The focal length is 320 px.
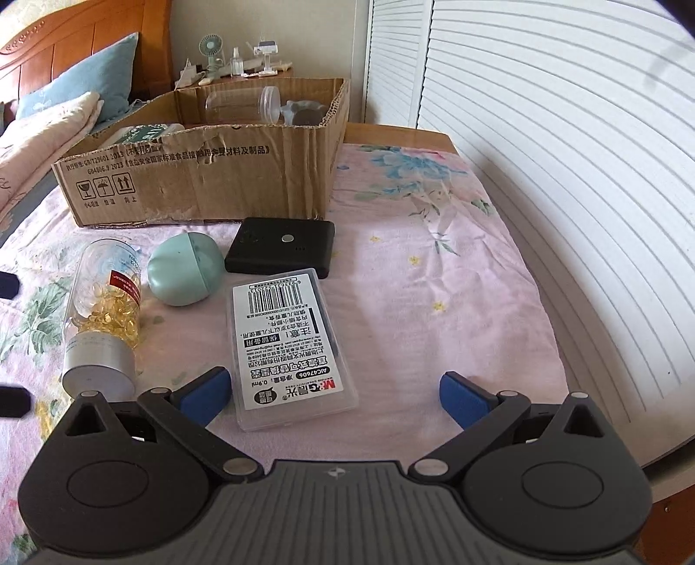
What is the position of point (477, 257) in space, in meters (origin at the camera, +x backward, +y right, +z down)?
(-0.208, 0.097, -0.029)

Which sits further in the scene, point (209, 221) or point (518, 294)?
point (209, 221)

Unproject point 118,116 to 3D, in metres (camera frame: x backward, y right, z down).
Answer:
(-0.823, -0.778, -0.653)

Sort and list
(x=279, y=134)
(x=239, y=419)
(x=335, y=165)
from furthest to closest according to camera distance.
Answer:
(x=335, y=165)
(x=279, y=134)
(x=239, y=419)

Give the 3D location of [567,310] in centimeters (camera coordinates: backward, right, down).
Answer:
(-31.1, 27.1, 1.4)

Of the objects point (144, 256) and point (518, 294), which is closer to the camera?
point (518, 294)

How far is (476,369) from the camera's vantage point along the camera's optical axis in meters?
0.154

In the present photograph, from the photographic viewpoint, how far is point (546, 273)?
1.136 feet

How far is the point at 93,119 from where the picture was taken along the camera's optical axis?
73.5cm

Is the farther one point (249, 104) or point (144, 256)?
point (249, 104)

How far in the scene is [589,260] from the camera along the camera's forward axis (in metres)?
0.269

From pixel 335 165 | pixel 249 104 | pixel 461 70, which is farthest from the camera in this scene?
pixel 461 70

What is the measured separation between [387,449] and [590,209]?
1.047 ft

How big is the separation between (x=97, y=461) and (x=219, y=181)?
20.1 cm

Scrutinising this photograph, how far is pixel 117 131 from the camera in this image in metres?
0.253

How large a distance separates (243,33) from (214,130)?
1354mm

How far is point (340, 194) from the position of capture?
0.266 meters

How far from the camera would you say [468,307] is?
181 millimetres

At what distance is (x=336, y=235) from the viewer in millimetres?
227

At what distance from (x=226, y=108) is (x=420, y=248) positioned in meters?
0.313

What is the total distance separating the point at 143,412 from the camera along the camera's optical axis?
0.072 m

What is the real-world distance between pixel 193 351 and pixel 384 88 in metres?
1.175

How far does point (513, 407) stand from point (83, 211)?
0.337 metres
